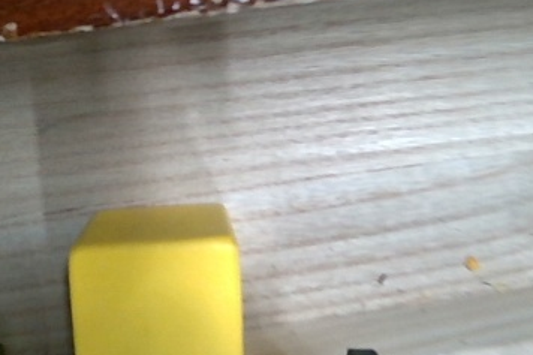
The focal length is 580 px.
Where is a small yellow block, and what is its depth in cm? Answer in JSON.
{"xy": [156, 304], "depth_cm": 16.9}
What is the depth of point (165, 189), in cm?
20.8
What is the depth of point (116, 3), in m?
0.119
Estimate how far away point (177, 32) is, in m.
0.201
